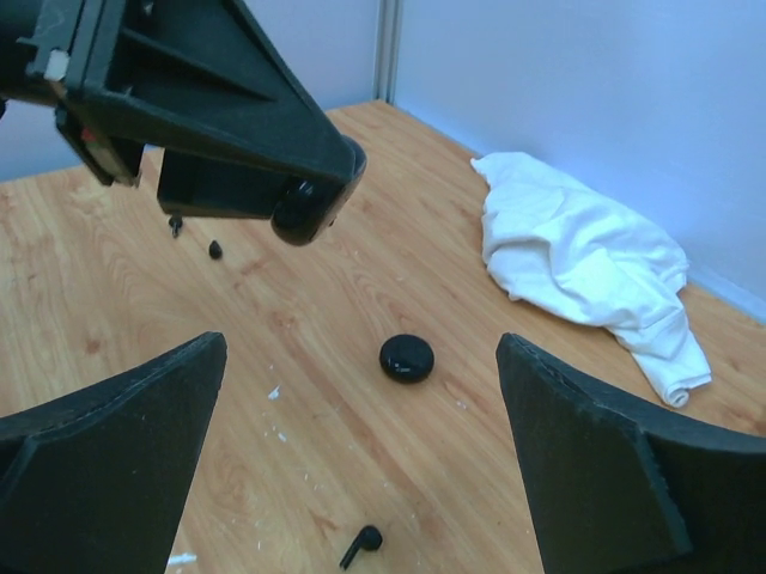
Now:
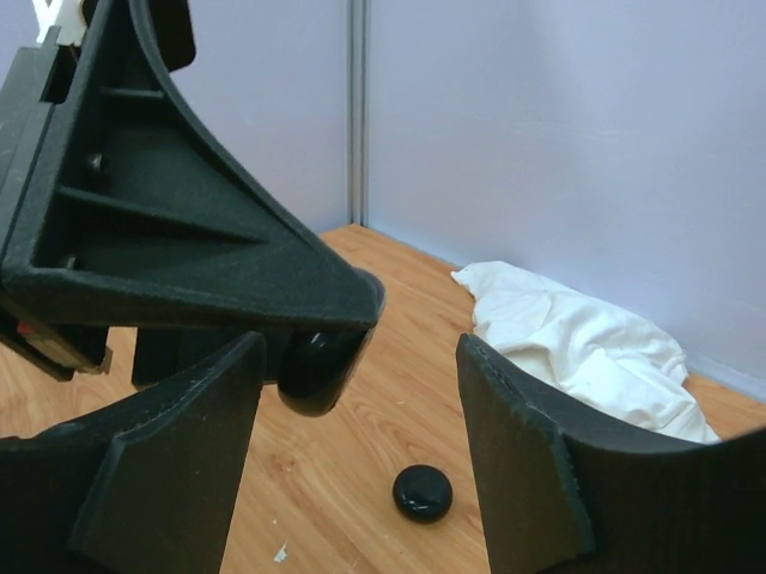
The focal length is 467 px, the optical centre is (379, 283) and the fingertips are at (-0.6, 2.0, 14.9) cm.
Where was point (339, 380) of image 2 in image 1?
[318, 217]
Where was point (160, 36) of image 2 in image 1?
out of view
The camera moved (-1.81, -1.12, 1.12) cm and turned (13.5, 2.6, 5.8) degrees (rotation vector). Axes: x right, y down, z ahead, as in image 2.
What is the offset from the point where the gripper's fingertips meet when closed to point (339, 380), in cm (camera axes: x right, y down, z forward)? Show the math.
Same point in image 1: (318, 217)
Lens distortion: small
Corrected for the turn = (318, 217) rotated by (-13.5, -2.6, -5.8) degrees = (296, 335)
Parallax in y = 335 - 380 = -45 px
Pixels from centre = 335 - 283 = 52 px
Depth = (focal length · move down - pixels from centre · move ahead) / parallax = (467 · (-1.12) - 52 · 1.12) / (-45) = (-523.04 - 58.24) / (-45) = -581.28 / (-45) = 12.9 cm
Right of the camera = (x - centre x) · depth / focal length = (339 - 379) · 12.9 / 467 = -1.1 cm
Down from the camera = (y - centre y) · depth / focal length = (380 - 283) · 12.9 / 467 = 2.7 cm
From the fingertips = (right, down, depth) - fingertips = (-1.1, 2.7, 12.9) - (-0.6, 2.0, 14.9) = (-0.5, 0.7, -2.0) cm
Between the fingers? maybe
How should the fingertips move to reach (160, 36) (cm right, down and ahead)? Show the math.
Same point in image 1: out of view, so can't triangulate
Depth by eye ≈ 19.1 cm
Right of the camera ≈ -9.1 cm
Down from the camera ≈ -10.3 cm
From the fingertips = (right, down, depth) - fingertips = (-9.1, -10.3, 19.1) - (-0.6, 2.0, 14.9) = (-8.5, -12.3, 4.2) cm
Between the fingers? no
